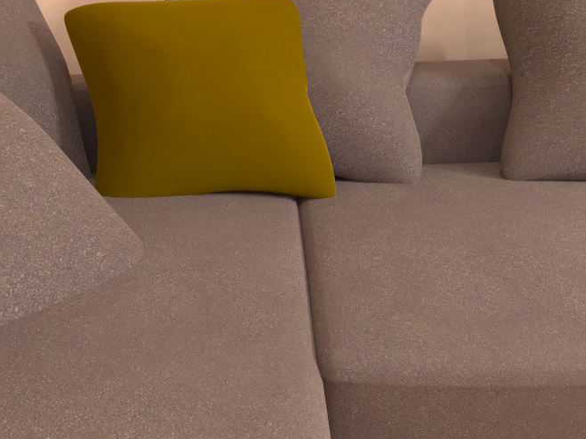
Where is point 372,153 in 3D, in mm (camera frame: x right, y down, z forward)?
(185, -155, 1892)

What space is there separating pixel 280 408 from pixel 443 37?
168 cm

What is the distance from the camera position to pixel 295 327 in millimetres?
1263

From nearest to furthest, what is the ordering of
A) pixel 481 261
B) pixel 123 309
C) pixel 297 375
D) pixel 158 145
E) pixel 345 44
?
pixel 297 375, pixel 123 309, pixel 481 261, pixel 158 145, pixel 345 44

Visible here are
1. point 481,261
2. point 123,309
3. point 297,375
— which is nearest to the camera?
point 297,375

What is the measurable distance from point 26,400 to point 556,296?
834 mm

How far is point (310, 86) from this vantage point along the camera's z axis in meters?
1.88

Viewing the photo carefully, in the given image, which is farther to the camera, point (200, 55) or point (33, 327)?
point (200, 55)

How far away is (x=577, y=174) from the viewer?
1.86 meters

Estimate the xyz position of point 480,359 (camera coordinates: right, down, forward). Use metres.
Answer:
(0.27, 0.20, 1.19)

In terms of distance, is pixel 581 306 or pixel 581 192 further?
pixel 581 192

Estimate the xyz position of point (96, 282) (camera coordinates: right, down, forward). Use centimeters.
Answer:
(-33, 11, 133)

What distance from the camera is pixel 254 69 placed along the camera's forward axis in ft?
5.84

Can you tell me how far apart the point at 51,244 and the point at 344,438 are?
56 centimetres

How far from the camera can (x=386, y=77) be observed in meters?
1.91

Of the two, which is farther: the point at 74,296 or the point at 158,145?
the point at 158,145

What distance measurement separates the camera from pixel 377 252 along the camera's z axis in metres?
1.51

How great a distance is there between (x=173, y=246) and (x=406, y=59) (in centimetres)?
81

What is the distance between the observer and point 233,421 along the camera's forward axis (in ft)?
3.31

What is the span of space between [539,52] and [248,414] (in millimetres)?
1251

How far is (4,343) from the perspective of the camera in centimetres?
114

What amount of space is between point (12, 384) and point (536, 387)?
0.74 metres

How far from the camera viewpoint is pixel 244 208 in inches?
68.2
